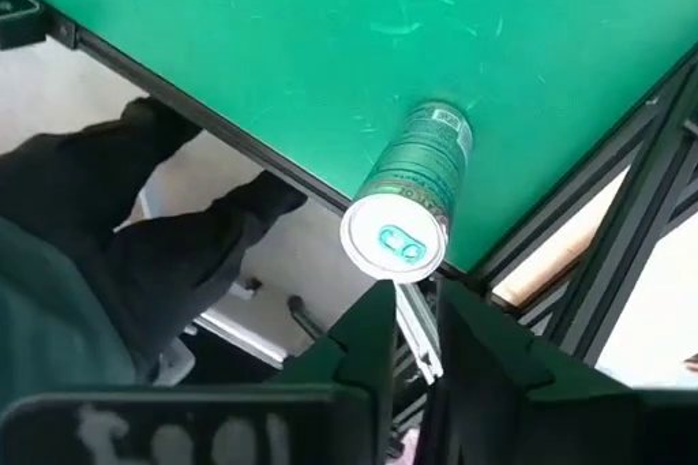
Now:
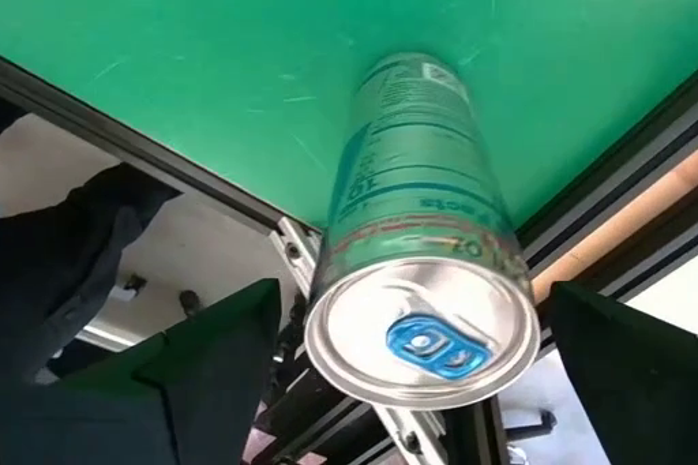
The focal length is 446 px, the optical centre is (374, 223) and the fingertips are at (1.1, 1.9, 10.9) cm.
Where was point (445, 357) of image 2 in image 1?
[405, 247]
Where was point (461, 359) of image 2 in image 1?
[413, 253]
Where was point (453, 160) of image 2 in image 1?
[425, 160]
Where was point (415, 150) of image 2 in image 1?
[408, 155]
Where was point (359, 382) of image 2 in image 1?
[368, 261]
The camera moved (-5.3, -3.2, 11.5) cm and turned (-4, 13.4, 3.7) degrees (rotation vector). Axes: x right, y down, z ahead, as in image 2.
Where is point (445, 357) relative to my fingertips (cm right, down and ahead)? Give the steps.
Match in image 1: (405, 247)
Lens distortion: small
Without the rotation = (405, 247) rotated by (4, -13.4, -3.7) degrees = (301, 217)
Shift in x = 301 − 445 = -144 px
Pixels from centre = 301 − 374 = -73 px
Depth = (focal length × move right − pixels from centre × move ahead) / shift = (446 × (-5.3) − (-73) × 11.5) / (-144) = (-2363.8 − (-839.5)) / (-144) = -1524.3 / (-144) = 10.6 cm
Right of the camera = (x − centre x) × depth / focal length = (445 − 374) × 10.6 / 446 = 1.7 cm
Down from the camera = (y − centre y) × depth / focal length = (357 − 223) × 10.6 / 446 = 3.2 cm
From the fingertips = (right, down, depth) − fingertips = (1.7, 3.2, 10.6) − (1.1, 1.9, 10.9) = (0.6, 1.3, -0.3) cm
Between the fingers? maybe
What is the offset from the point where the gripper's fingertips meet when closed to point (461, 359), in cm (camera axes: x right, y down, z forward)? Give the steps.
Match in image 1: (413, 253)
Lens distortion: small
Without the rotation = (413, 253) rotated by (4, -13.4, -3.7) degrees = (309, 223)
Shift in x = 309 − 461 = -152 px
Pixels from centre = 309 − 374 = -65 px
Depth = (focal length × move right − pixels from centre × move ahead) / shift = (446 × (-5.3) − (-65) × 11.5) / (-152) = (-2363.8 − (-747.5)) / (-152) = -1616.3 / (-152) = 10.6 cm
Right of the camera = (x − centre x) × depth / focal length = (461 − 374) × 10.6 / 446 = 2.1 cm
Down from the camera = (y − centre y) × depth / focal length = (359 − 223) × 10.6 / 446 = 3.2 cm
From the fingertips = (right, down, depth) − fingertips = (2.1, 3.2, 10.6) − (1.1, 1.9, 10.9) = (1.0, 1.3, -0.3) cm
Between the fingers? maybe
